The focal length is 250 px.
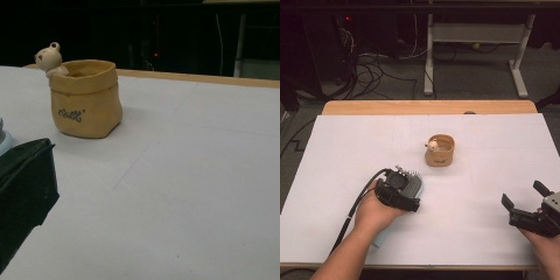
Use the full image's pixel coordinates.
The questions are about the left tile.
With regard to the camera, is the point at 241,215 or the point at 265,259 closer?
the point at 265,259

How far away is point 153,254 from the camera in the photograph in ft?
0.56

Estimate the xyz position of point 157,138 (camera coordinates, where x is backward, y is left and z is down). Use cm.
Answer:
(-29.6, -2.0, -0.2)

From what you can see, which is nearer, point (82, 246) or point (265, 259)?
point (265, 259)

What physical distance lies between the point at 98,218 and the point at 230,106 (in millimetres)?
246

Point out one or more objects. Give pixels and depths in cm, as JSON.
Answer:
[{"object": "pot", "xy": [85, 99], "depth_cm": 28.0}]

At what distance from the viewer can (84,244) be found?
18.3 cm

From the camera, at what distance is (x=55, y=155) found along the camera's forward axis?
0.928 feet

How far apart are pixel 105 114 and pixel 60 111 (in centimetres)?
5.3

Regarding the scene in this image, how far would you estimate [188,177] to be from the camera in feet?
0.76

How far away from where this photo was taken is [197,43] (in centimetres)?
160.9

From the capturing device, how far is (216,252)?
166mm

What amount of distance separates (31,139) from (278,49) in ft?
5.26

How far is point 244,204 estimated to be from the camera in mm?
197

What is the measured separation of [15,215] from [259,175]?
0.687 ft

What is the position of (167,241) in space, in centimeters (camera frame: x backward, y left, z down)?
(-17.7, -2.0, 7.2)

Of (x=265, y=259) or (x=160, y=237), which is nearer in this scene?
(x=265, y=259)

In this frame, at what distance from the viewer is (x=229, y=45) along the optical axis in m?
1.54
